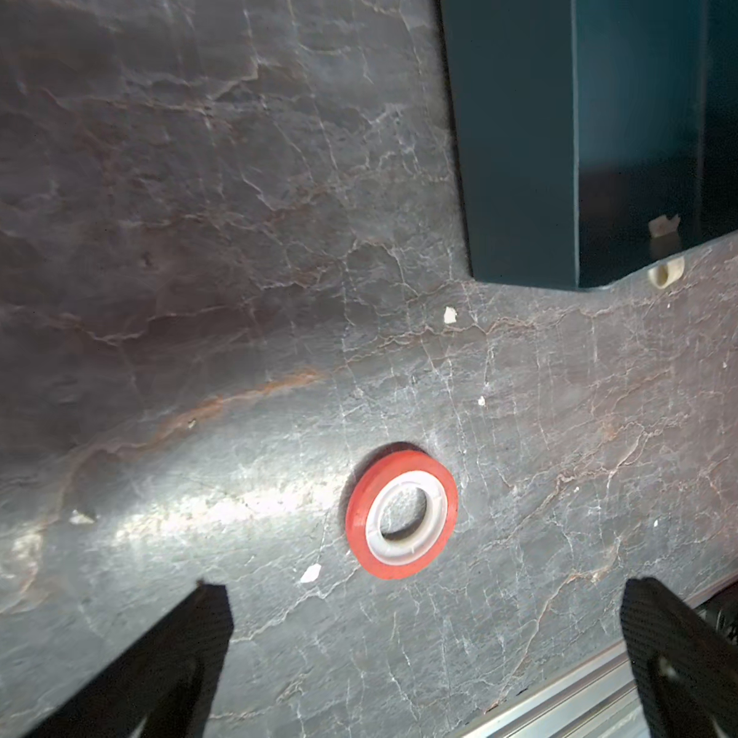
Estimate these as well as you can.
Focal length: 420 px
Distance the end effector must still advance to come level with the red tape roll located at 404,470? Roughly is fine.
3 in
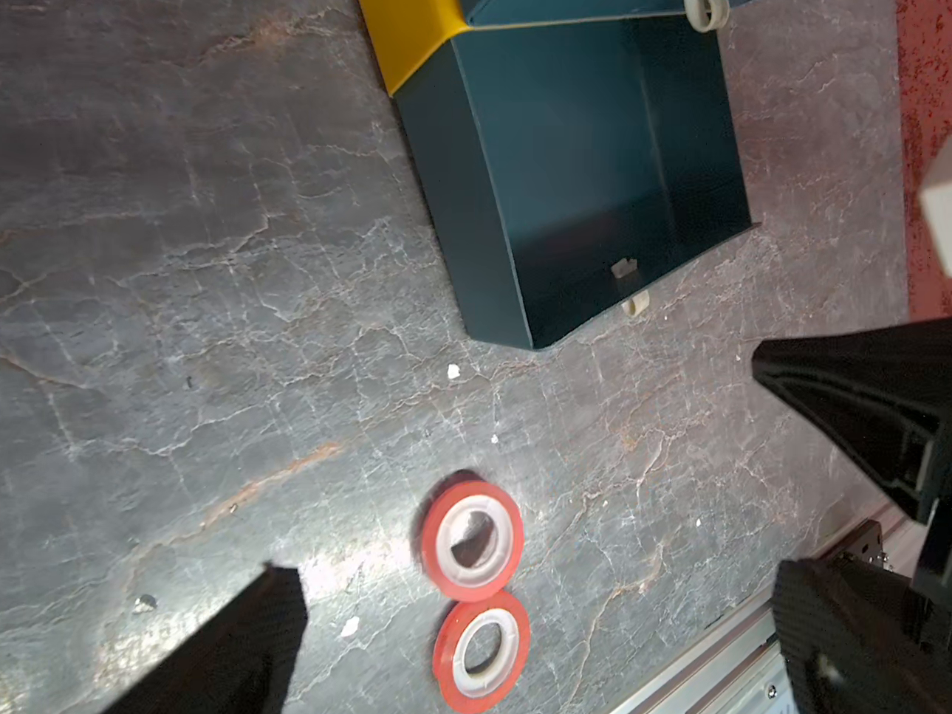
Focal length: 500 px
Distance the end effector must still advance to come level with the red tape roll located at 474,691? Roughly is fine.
3 in
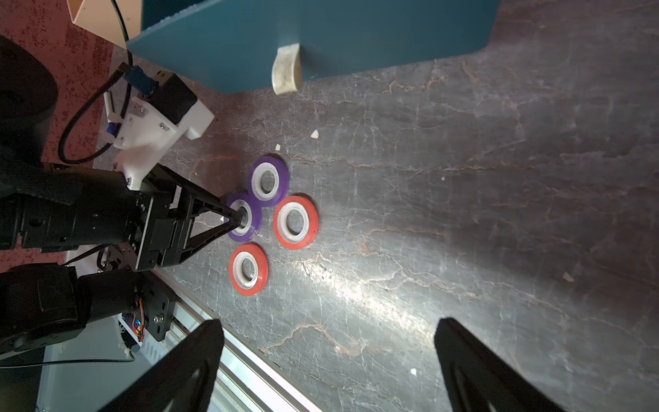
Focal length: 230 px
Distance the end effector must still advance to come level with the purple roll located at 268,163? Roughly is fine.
7 in
